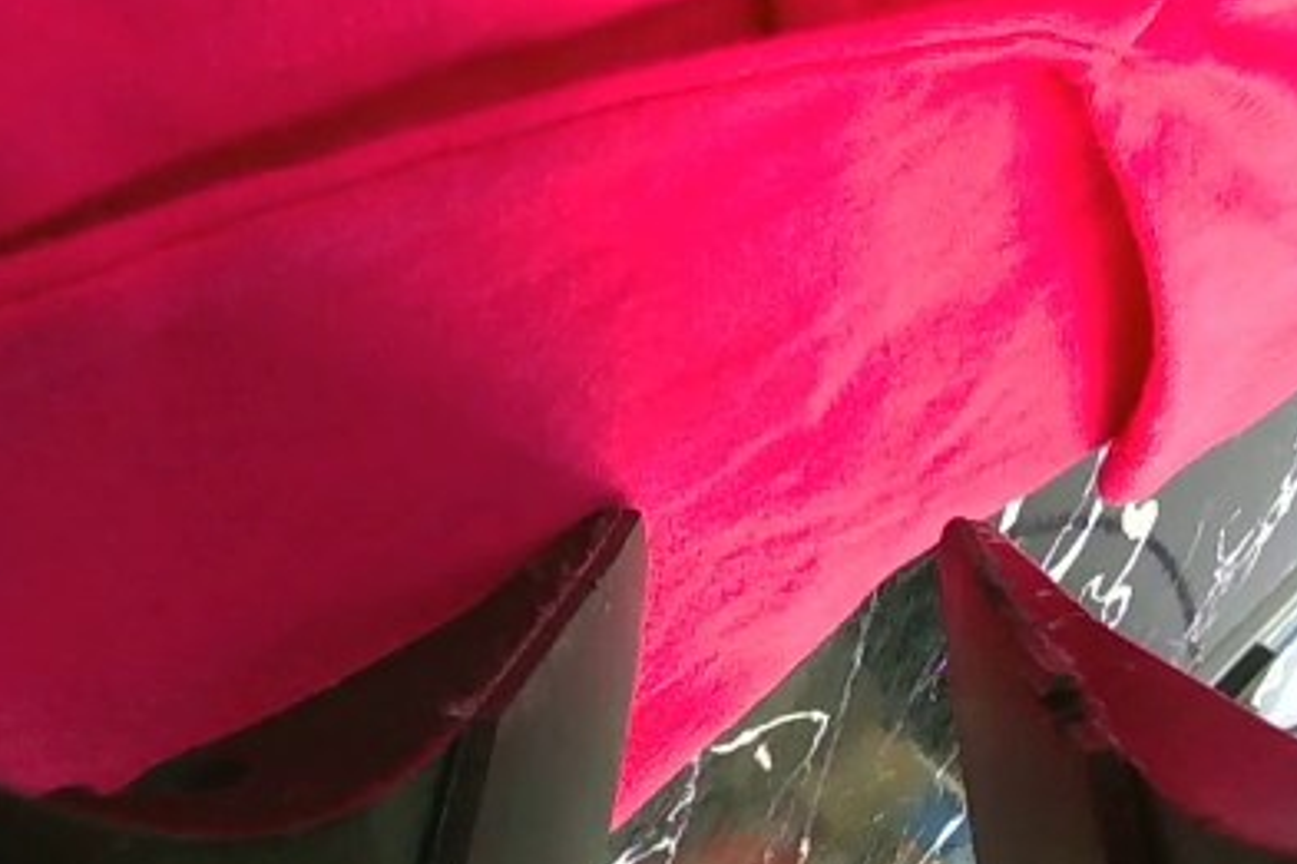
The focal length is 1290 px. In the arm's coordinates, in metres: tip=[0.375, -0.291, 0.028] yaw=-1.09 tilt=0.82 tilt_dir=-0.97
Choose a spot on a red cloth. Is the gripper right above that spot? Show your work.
Red cloth: at (560, 61)
Where the gripper would land: (752, 516)
Offset right in the picture ≈ -0.015 m
Offset up in the picture ≈ 0.064 m
Picture right, in the arm's axes = (cos(yaw), sin(yaw)) = (cos(-1.09), sin(-1.09)) = (0.462, -0.887)
Picture up, in the arm's axes = (-sin(yaw), cos(yaw)) = (0.887, 0.462)
Move = offset right * picture right + offset up * picture up = -0.015 * (0.462, -0.887) + 0.064 * (0.887, 0.462) = (0.050, 0.043) m
New position = tip + move = (0.375, -0.291) + (0.050, 0.043) = (0.425, -0.248) m
Length of the move = sqrt(0.050^2 + 0.043^2) = 0.066 m
Lined up (within 0.02 m)? 0.066 >= 0.02, so no
